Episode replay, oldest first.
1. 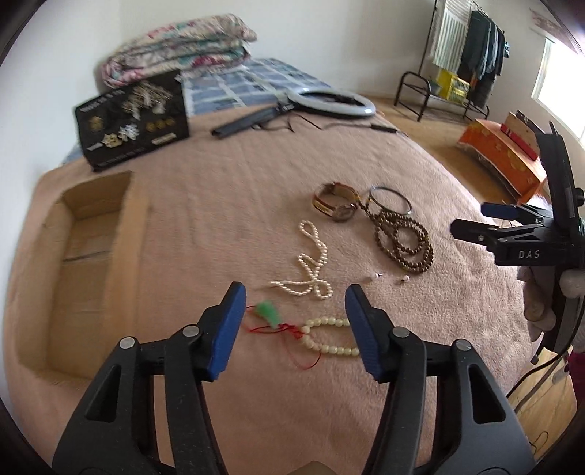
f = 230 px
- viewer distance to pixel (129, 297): 0.17 meters.
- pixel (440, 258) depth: 0.26 meters.
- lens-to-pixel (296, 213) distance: 0.28 meters.
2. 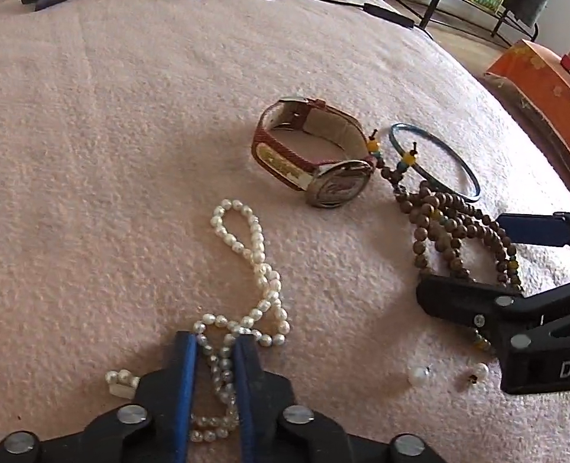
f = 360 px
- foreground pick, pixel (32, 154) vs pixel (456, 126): Pixel (32, 154).
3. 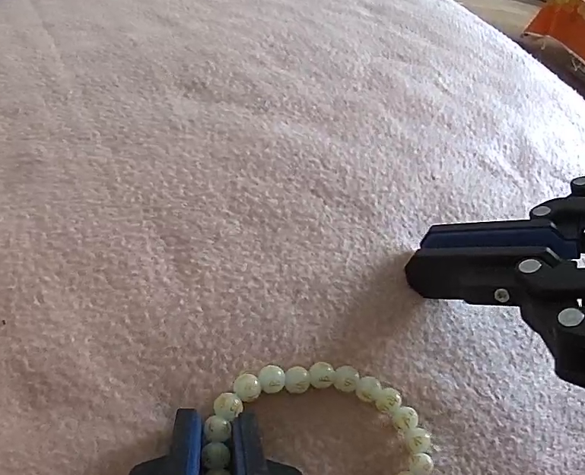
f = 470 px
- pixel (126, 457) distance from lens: 0.10 meters.
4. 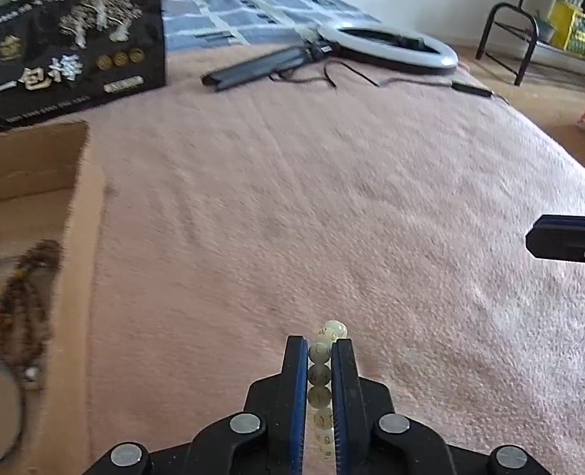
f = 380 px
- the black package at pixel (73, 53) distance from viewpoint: 0.35 meters.
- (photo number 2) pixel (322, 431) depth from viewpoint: 0.07 meters.
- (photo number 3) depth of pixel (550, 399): 0.15 meters.
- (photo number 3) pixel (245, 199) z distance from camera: 0.17 meters.
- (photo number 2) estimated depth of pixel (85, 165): 0.14 meters.
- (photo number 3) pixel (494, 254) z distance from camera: 0.14 meters.
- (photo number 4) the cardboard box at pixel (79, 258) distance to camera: 0.20 meters.
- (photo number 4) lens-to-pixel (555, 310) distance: 0.24 meters.
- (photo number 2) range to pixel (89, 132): 0.15 meters.
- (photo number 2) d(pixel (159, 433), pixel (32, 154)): 0.13 meters.
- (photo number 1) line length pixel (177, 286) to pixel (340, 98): 0.64 meters.
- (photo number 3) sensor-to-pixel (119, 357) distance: 0.12 meters.
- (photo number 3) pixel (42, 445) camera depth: 0.10 meters.
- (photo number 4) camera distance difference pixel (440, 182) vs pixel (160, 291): 0.11 meters.
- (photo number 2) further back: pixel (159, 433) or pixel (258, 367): Pixel (258, 367).
